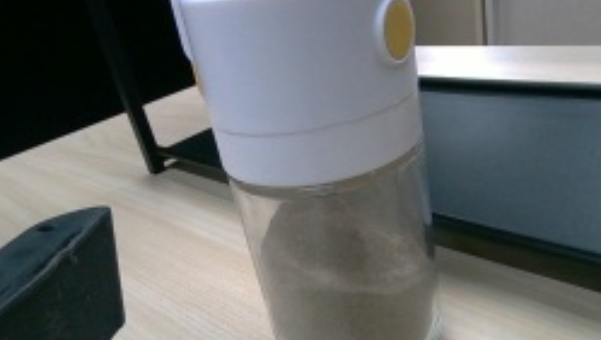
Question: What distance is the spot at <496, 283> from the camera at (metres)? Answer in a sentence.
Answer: In this image, the depth of the spot at <496, 283> is roughly 0.221 m.

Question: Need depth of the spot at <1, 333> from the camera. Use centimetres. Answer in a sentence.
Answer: Looking through the camera, the spot at <1, 333> is about 6.3 cm away.

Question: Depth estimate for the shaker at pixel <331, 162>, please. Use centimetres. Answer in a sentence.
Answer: In this image, the depth of the shaker at pixel <331, 162> is roughly 14.0 cm.

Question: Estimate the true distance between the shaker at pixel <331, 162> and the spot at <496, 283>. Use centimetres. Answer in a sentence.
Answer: Going straight from the shaker at pixel <331, 162> to the spot at <496, 283> covers 12.2 cm.

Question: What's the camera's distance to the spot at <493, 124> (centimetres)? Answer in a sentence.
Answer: In this image, the depth of the spot at <493, 124> is roughly 35.5 cm.

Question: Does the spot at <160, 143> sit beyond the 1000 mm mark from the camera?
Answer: Nope

